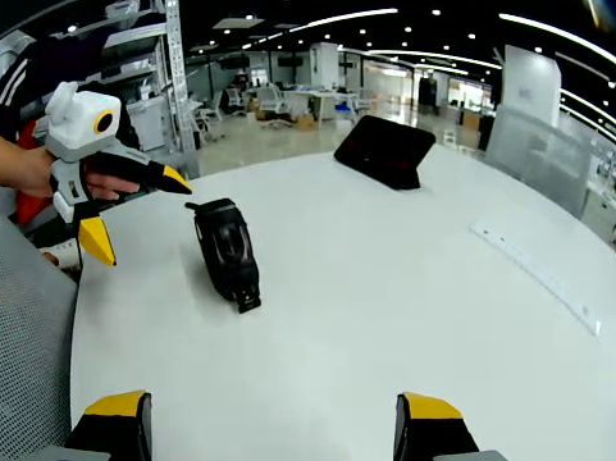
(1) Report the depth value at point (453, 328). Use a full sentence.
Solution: Relative to the camera, point (453, 328) sits at a depth of 22.1 cm.
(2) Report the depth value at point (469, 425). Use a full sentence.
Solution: Relative to the camera, point (469, 425) sits at a depth of 14.0 cm.
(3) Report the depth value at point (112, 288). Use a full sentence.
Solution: Relative to the camera, point (112, 288) sits at a depth of 26.3 cm.
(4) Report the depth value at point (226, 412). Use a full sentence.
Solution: Relative to the camera, point (226, 412) sits at a depth of 15.4 cm.
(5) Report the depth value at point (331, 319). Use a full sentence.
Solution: Relative to the camera, point (331, 319) sits at a depth of 23.2 cm.
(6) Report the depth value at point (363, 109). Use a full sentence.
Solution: Relative to the camera, point (363, 109) sits at a depth of 462.9 cm.
